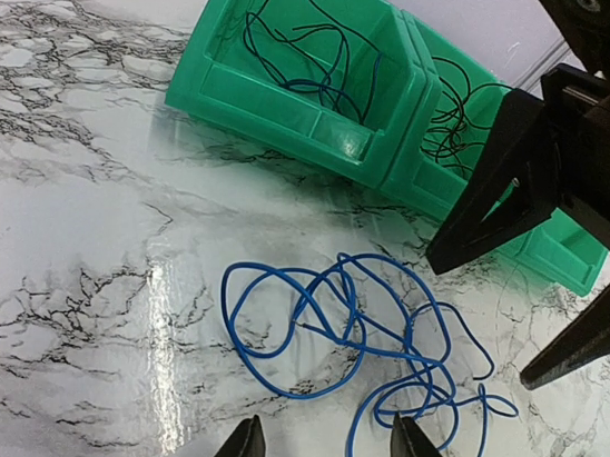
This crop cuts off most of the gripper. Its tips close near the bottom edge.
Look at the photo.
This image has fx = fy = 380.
Q1. Looking at the image, how far left or right of the fingertips is the marble?
A1. 9.4 cm left.

Q2. how far is the marble in front of gripper along the direction its pointing
A2. Roughly 7.6 cm.

